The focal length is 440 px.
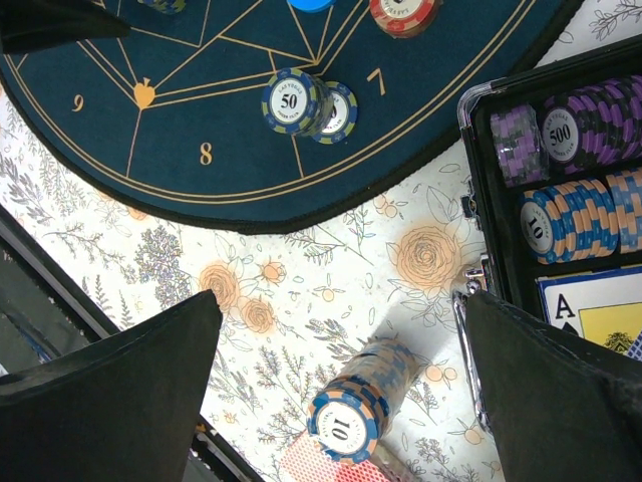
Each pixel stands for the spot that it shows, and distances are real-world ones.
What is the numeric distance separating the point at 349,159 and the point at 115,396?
0.743 ft

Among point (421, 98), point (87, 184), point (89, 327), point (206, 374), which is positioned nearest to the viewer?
point (206, 374)

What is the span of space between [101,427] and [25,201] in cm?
45.6

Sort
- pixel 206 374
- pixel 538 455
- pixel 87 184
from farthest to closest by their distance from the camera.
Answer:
pixel 87 184, pixel 206 374, pixel 538 455

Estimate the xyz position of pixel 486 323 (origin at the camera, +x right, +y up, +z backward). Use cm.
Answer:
(4.9, -2.5, -12.6)

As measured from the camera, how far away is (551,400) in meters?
0.085

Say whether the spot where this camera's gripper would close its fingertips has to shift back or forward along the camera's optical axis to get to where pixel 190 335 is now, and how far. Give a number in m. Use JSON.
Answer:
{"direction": "back", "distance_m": 0.026}

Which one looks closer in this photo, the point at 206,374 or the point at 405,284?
the point at 206,374

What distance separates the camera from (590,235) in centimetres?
19.6

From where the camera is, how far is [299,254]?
317 millimetres

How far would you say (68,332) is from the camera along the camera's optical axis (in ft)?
1.460

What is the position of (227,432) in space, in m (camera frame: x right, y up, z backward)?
(-0.079, -0.162, -0.370)

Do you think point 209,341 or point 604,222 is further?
point 604,222

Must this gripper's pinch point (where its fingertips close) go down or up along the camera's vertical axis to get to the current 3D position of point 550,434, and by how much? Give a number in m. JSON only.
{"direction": "down", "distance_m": 0.020}

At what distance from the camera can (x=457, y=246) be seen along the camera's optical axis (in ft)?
0.876

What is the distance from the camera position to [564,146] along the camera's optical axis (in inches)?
8.28

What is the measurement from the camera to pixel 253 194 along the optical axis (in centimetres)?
32.3

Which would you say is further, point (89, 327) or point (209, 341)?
point (89, 327)

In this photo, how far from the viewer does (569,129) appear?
0.205 m

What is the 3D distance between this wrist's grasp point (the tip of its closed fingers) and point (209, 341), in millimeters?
45

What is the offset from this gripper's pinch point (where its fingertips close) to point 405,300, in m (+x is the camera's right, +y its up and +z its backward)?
(0.049, -0.020, -0.138)

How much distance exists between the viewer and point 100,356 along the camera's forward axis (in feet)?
0.295

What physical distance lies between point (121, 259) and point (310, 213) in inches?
7.86

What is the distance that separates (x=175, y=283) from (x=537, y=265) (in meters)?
0.283

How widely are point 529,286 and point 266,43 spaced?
0.767 ft

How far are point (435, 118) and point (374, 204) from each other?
2.60 inches

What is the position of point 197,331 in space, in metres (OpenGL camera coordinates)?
(-0.036, -0.027, -0.128)
